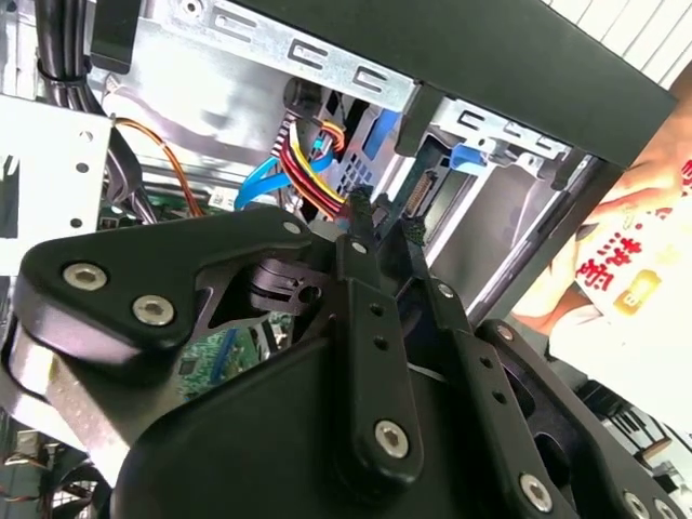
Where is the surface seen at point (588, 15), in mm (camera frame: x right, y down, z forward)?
(203, -201, 352)

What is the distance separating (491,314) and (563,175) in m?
0.088

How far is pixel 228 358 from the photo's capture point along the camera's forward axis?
0.401 m

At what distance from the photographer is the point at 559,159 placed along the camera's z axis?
0.197 m

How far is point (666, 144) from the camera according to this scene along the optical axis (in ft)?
1.390

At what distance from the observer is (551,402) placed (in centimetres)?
10.2

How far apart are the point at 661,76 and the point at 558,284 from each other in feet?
0.776

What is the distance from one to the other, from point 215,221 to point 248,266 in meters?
0.013

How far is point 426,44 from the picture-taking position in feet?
0.430

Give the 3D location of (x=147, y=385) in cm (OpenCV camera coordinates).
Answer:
(-3.2, 2.1, 7.0)

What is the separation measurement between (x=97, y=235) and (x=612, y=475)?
108mm

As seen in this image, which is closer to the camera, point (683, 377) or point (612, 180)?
point (612, 180)

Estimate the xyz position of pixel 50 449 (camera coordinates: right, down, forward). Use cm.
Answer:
(-24.0, 15.7, 34.6)

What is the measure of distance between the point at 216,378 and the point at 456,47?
382mm

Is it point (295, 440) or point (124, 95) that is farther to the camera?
point (124, 95)

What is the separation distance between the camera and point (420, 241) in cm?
15.3

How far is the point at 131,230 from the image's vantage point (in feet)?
0.274

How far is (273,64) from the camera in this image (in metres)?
0.121

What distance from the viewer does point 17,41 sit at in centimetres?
18.0

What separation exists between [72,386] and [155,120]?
0.820 feet

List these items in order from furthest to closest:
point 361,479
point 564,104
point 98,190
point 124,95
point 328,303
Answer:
point 124,95 > point 564,104 > point 98,190 > point 328,303 > point 361,479

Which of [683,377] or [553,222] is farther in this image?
[683,377]

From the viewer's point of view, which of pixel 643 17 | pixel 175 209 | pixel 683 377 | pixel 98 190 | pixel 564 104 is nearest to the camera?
pixel 98 190
